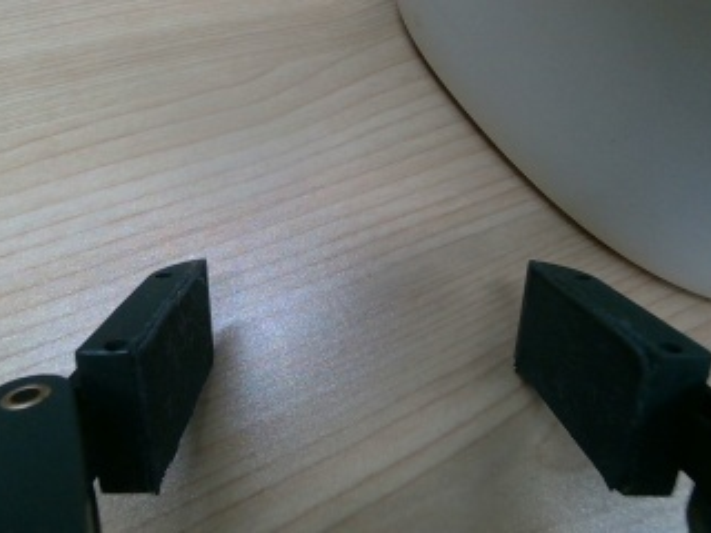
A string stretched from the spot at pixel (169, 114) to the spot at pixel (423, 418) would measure 0.109m.
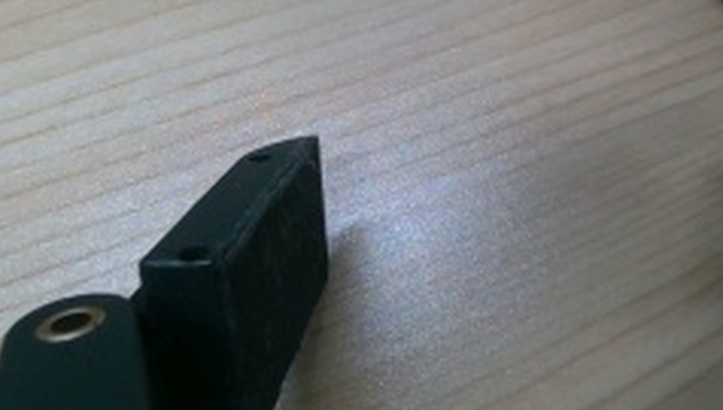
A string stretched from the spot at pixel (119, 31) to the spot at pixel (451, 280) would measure 0.083m.
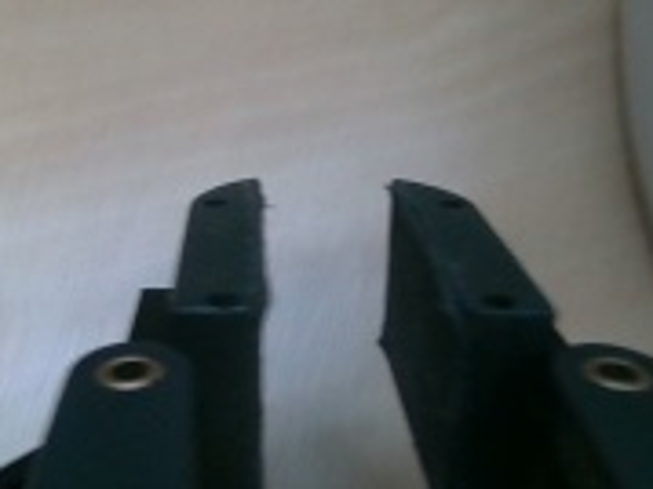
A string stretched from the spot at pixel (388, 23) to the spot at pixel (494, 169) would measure 0.042m.
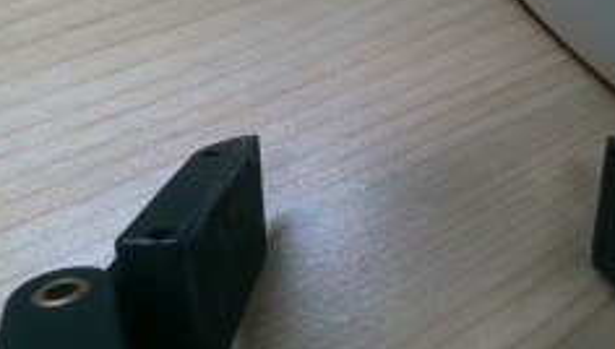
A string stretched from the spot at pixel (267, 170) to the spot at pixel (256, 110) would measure 0.015m.
